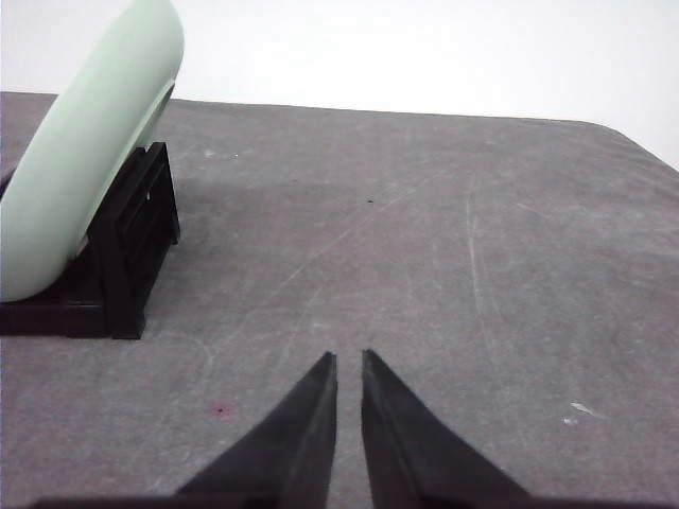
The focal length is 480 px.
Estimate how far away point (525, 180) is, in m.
0.515
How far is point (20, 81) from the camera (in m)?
0.656
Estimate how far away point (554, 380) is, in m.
0.277
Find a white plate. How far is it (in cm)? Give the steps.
Pixel: (104, 116)
Edges: (42, 124), (117, 170)
Apparent span = sqrt((117 - 42)^2 + (170 - 124)^2) = 88 px
Physical span ≈ 4.0 cm
Depth = focal length * physical span / apparent span = 480 * 4.0 / 88 = 21.8 cm
